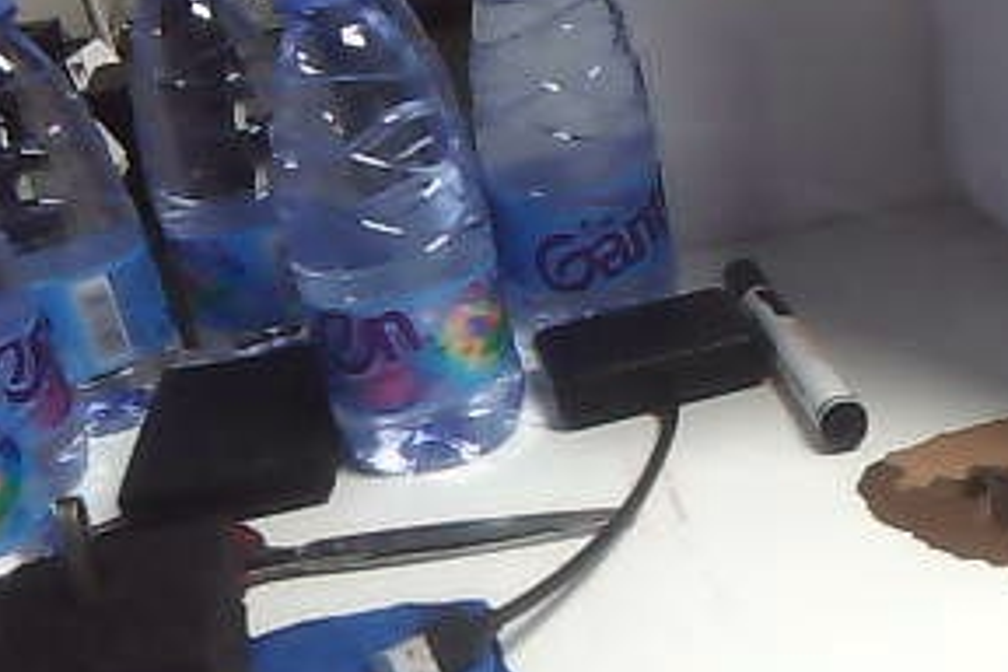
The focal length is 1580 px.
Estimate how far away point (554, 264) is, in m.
0.59
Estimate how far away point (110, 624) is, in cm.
38.2
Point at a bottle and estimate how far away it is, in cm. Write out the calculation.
Position in the image: (379, 201)
Opposite edges: (284, 225), (479, 183)
Size in pixels = √((479 - 284)² + (225 - 183)²) = 199 px
Real size ≈ 6.4 cm
Distance = focal length · real size / size in pixels = 1580 · 6.4 / 199 = 50.8 cm
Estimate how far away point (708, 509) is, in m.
0.48
